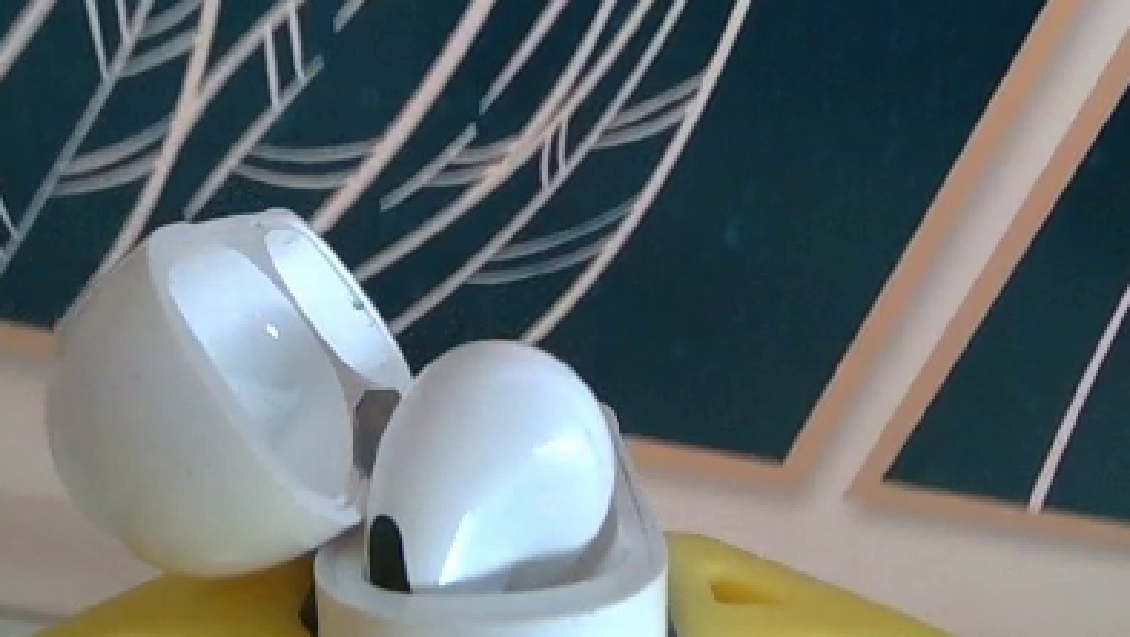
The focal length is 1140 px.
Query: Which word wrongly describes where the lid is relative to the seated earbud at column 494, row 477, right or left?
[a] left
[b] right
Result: [b]
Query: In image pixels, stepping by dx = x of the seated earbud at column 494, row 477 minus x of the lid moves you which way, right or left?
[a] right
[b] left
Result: [a]
